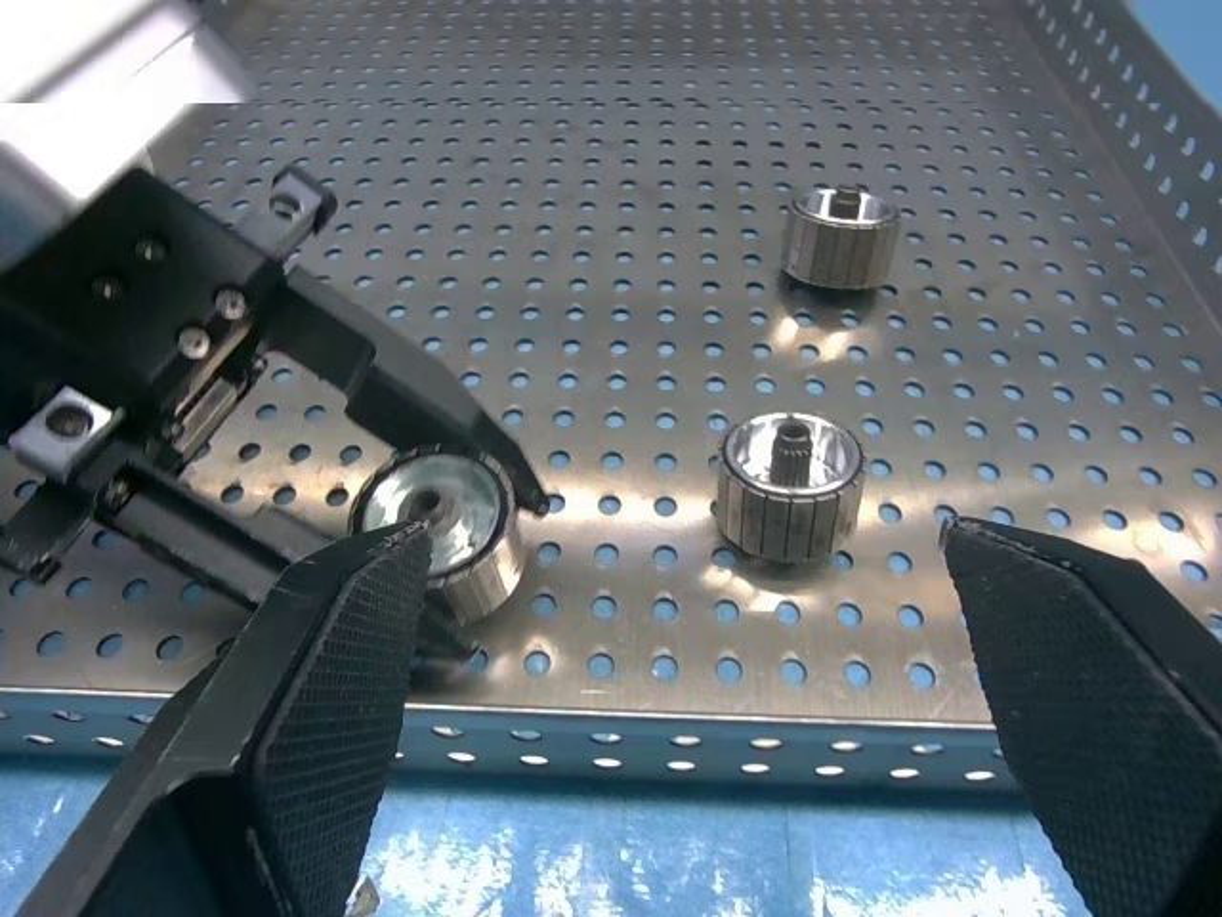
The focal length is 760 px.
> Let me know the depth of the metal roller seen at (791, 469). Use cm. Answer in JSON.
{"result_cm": 18.5}
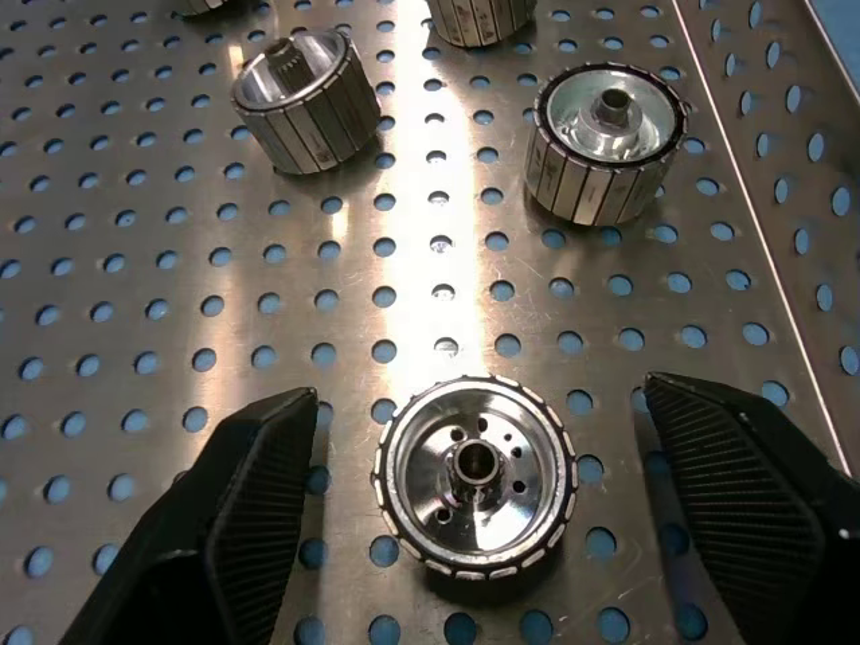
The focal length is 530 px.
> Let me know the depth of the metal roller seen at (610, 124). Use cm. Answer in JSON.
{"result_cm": 11.9}
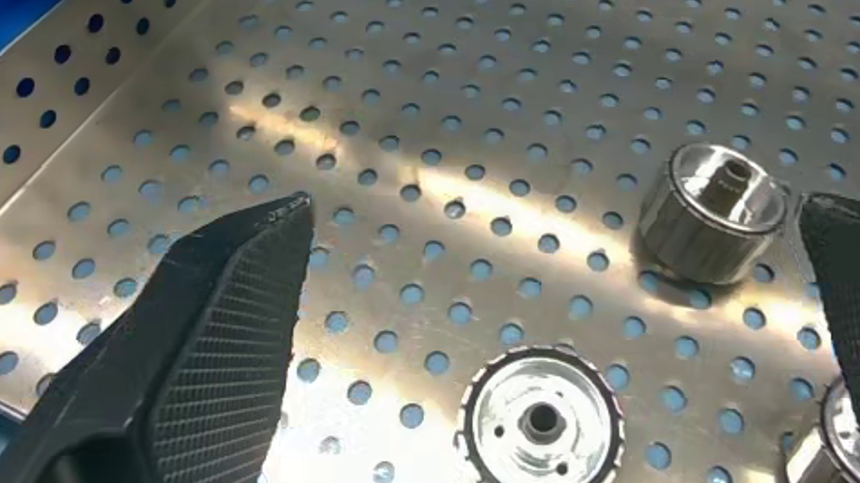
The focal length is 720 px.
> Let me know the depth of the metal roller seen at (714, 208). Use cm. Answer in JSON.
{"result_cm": 20.2}
